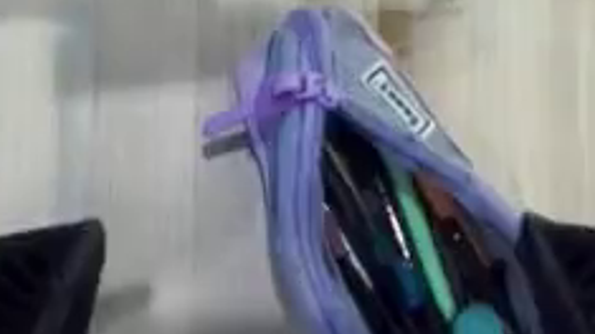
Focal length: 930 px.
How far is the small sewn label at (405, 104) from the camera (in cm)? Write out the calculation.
Physical span ~ 3.9 cm
Edges: (371, 68), (430, 130)
Span in pixels = sqrt((430 - 371)**2 + (130 - 68)**2) = 86 px
Distance = focal length * physical span / span in pixels = 930 * 3.9 / 86 = 42.2 cm
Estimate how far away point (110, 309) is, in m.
0.44
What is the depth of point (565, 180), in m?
0.48
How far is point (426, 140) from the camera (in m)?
0.40
